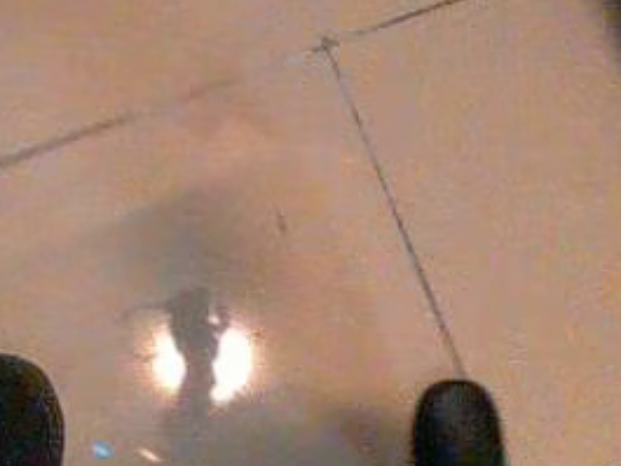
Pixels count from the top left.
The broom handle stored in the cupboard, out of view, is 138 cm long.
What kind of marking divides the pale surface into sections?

Lines

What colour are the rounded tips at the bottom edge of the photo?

Black

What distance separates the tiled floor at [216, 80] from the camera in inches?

25.9 inches

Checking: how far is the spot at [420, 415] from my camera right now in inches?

26.9 inches

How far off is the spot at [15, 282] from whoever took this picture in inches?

23.9 inches

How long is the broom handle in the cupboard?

138 cm

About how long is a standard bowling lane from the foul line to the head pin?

It is 60 feet, or about 18.3 metres, from the foul line to the head pin.

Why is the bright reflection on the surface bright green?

The bright reflection isn't green; it's white with a warm yellowish glow.

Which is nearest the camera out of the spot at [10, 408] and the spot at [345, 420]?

the spot at [10, 408]

